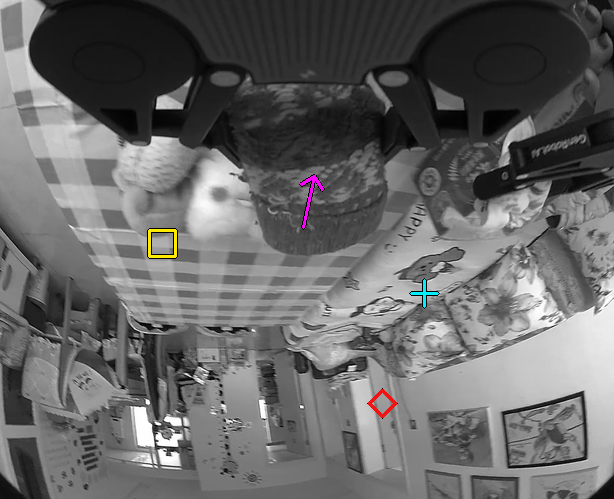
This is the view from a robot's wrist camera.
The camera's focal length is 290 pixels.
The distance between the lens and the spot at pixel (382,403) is 2401 mm.
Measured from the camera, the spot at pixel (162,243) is 421 mm away.
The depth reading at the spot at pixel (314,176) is 104 mm.
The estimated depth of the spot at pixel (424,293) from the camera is 1141 mm.
